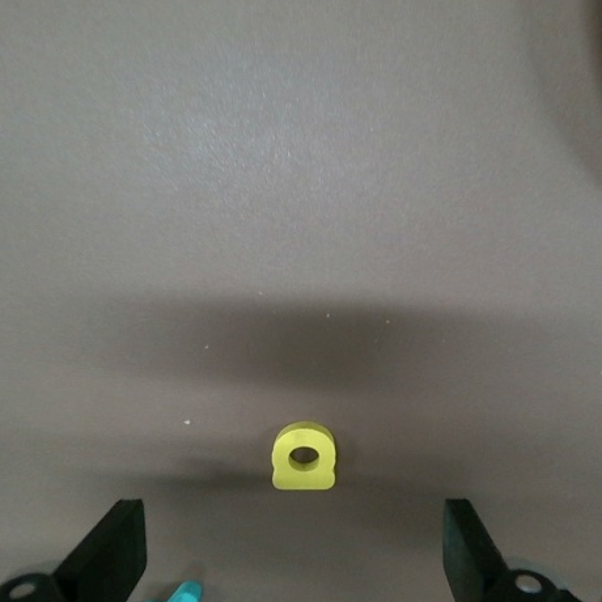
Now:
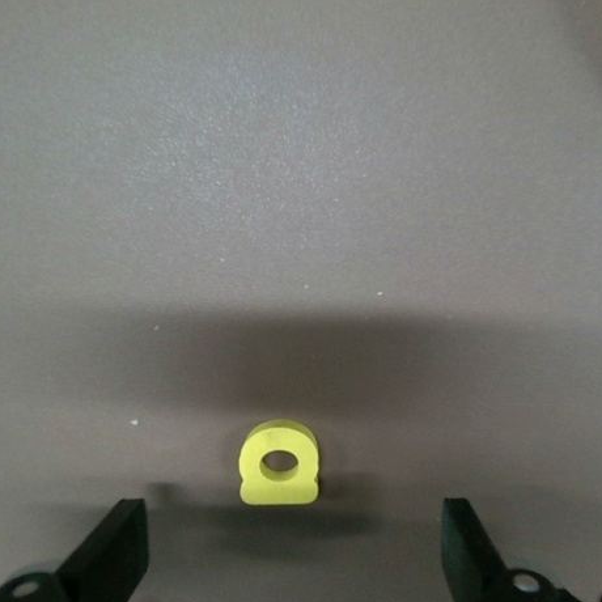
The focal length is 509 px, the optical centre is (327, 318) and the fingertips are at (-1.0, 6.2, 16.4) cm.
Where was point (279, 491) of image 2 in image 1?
[303, 479]
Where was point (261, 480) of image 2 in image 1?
[289, 470]
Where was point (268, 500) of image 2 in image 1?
[294, 486]
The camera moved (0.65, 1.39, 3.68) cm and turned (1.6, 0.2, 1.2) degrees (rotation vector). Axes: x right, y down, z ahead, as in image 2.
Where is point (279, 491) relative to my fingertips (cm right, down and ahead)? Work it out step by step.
Same point in image 1: (303, 479)
Lens distortion: small
Without the rotation = (303, 479) rotated by (-1.6, -0.2, -1.2) degrees = (305, 495)
Shift in x = 305 − 279 = 26 px
Pixels from centre = 305 − 327 = -22 px
Depth = (focal length × move right − pixels from centre × move ahead) ÷ shift = (509 × 0.65 − (-22) × 3.68) ÷ 26 = (330.85 − (-80.96)) ÷ 26 = 411.81 ÷ 26 = 15.8 cm
Right of the camera = (x − centre x) × depth ÷ focal length = (279 − 327) × 15.8 ÷ 509 = -1.5 cm
Down from the camera = (y − centre y) × depth ÷ focal length = (491 − 318) × 15.8 ÷ 509 = 5.4 cm
Offset = (right, down, depth) − fingertips = (-1.5, 5.4, 15.8) − (-1.0, 6.2, 16.4) = (-0.5, -0.8, -0.6) cm
Would the fingertips close on that exact spot? yes
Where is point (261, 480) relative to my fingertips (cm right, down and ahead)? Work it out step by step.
Same point in image 1: (289, 470)
Lens distortion: small
Without the rotation = (289, 470) rotated by (-1.6, -0.2, -1.2) degrees = (290, 486)
Shift in x = 290 − 261 = 29 px
Pixels from centre = 290 − 327 = -37 px
Depth = (focal length × move right − pixels from centre × move ahead) ÷ shift = (509 × 0.65 − (-37) × 3.68) ÷ 29 = (330.85 − (-136.16)) ÷ 29 = 467.01 ÷ 29 = 16.1 cm
Right of the camera = (x − centre x) × depth ÷ focal length = (261 − 327) × 16.1 ÷ 509 = -2.1 cm
Down from the camera = (y − centre y) × depth ÷ focal length = (480 − 318) × 16.1 ÷ 509 = 5.1 cm
Offset = (right, down, depth) − fingertips = (-2.1, 5.1, 16.1) − (-1.0, 6.2, 16.4) = (-1.1, -1.1, -0.3) cm
Would the fingertips close on that exact spot? maybe
